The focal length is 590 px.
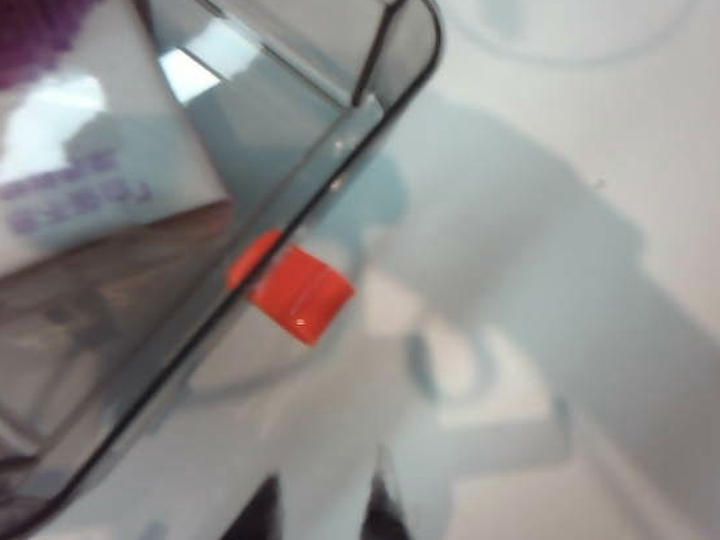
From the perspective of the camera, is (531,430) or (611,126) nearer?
(531,430)

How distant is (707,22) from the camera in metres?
0.278

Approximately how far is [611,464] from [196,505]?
0.464ft

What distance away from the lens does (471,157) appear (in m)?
0.234

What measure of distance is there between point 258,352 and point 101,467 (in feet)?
0.181

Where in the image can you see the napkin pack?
[66,164]

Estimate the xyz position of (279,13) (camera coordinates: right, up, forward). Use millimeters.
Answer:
(-32, 101, 235)

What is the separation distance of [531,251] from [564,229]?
0.018 meters

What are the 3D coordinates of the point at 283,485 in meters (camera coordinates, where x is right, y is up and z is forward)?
(-0.024, -0.067, 0.190)

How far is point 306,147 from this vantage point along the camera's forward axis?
22.2 centimetres

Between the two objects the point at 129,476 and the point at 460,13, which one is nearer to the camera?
the point at 129,476

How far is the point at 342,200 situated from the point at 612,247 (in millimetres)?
110

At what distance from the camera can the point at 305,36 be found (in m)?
0.234

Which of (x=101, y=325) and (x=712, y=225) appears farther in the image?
(x=712, y=225)

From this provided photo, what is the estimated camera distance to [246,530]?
83 millimetres

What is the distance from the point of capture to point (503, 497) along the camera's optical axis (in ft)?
0.661

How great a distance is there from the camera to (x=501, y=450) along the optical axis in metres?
0.206

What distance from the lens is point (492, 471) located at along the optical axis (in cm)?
20.3
